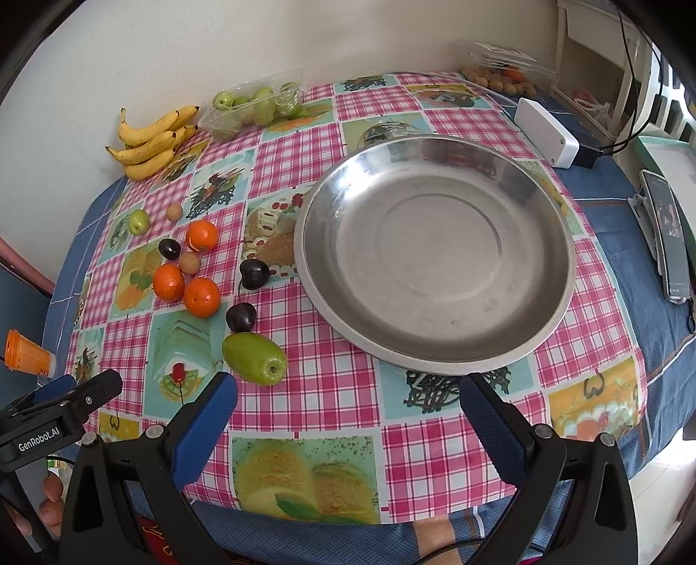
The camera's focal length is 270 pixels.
Say which is nearer to the lens: the surface at (453, 114) or the surface at (142, 197).
(A) the surface at (453, 114) (B) the surface at (142, 197)
A
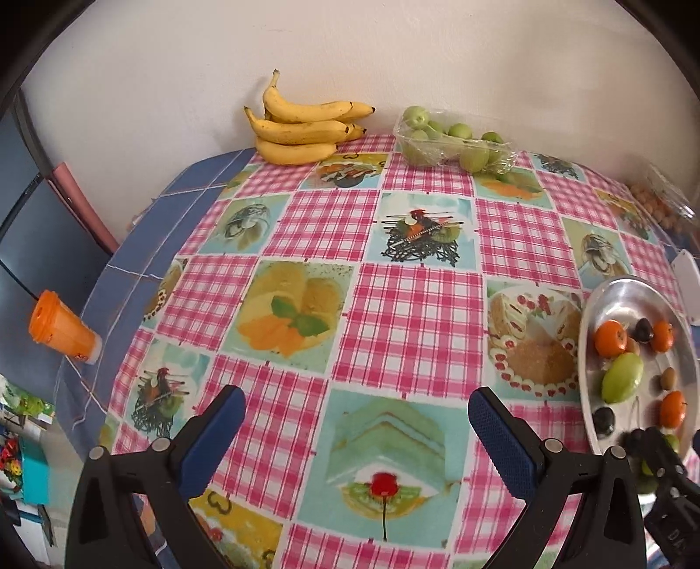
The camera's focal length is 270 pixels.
Say which is nearer to the lens: the surface at (175, 344) or the surface at (585, 342).
(A) the surface at (585, 342) (B) the surface at (175, 344)
A
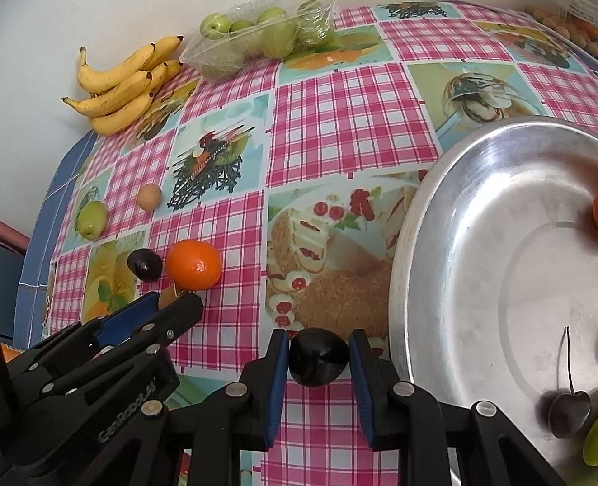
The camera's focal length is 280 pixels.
Say which is nearer to the lens: the surface at (200, 88) or the surface at (162, 362).
(A) the surface at (200, 88) (B) the surface at (162, 362)
B
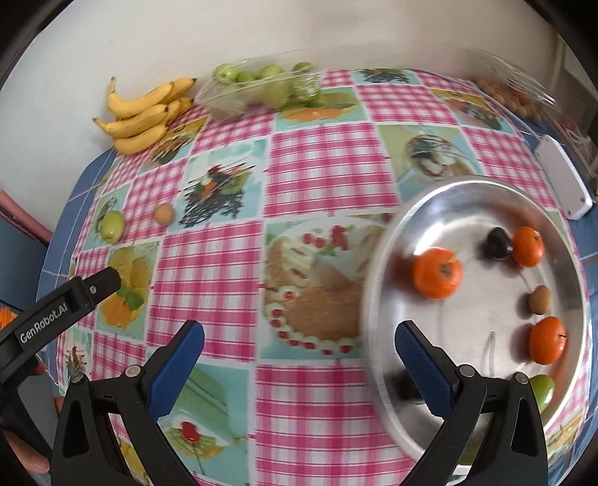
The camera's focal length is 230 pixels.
Say which is nearer to the lens: the surface at (437, 338) or the surface at (365, 82).
(A) the surface at (365, 82) (B) the surface at (437, 338)
B
